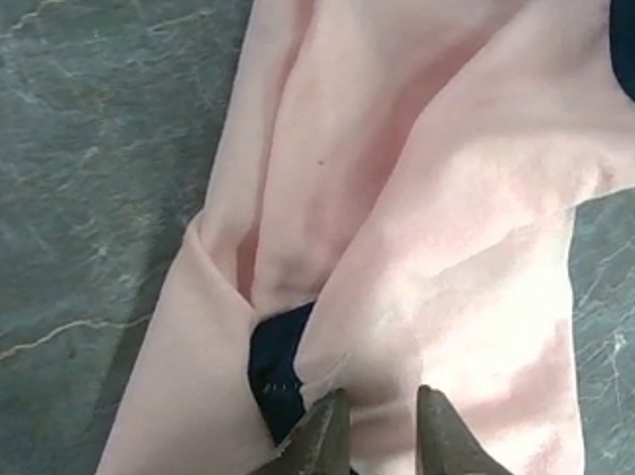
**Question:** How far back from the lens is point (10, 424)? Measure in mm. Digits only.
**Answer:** 131

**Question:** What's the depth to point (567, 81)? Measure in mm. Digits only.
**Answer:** 147

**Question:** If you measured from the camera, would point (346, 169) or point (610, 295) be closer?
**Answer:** point (346, 169)

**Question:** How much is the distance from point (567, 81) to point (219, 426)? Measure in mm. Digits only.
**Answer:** 92

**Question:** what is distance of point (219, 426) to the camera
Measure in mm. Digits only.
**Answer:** 138

